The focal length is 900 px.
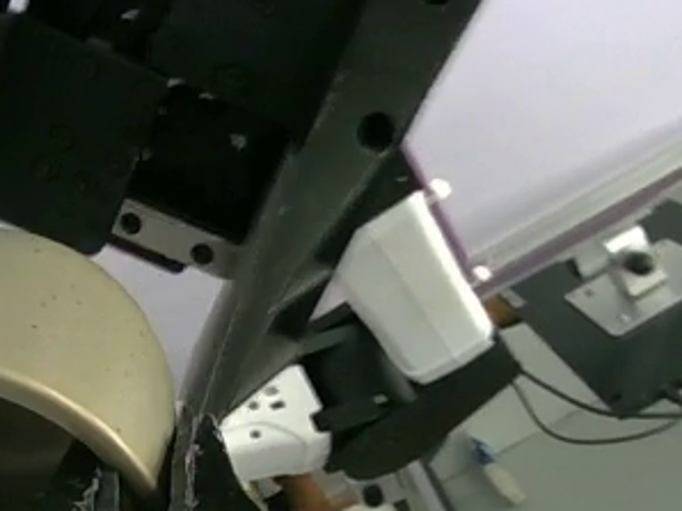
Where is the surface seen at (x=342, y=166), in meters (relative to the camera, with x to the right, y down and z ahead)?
(0.000, -0.017, 0.181)

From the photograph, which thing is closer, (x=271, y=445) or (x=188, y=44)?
(x=188, y=44)

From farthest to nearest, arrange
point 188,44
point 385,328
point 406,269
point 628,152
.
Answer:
1. point 628,152
2. point 385,328
3. point 406,269
4. point 188,44

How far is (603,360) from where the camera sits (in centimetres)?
87.5

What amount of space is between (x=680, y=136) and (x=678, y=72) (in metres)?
0.07

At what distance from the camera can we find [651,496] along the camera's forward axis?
3129 millimetres

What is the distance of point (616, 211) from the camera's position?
887 mm

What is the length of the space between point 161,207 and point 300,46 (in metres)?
0.05

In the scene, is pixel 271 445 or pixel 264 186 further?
pixel 271 445

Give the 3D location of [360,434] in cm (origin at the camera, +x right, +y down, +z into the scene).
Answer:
(1.0, 10.5, 52.5)

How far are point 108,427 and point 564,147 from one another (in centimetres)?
79.2

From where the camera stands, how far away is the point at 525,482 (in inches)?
129.57

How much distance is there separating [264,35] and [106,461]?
0.12 metres

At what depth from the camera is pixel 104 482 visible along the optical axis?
110 millimetres

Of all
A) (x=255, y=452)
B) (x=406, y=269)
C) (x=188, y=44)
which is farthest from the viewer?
(x=255, y=452)

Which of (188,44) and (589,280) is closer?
(188,44)

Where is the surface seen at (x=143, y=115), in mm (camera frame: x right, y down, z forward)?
(-47, -33, 208)

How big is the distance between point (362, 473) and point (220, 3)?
383 mm

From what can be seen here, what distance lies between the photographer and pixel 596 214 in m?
0.88

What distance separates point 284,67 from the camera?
20.6 centimetres

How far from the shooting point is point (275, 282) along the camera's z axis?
0.17 metres

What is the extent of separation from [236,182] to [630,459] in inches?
128.79

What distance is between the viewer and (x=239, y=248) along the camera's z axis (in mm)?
227
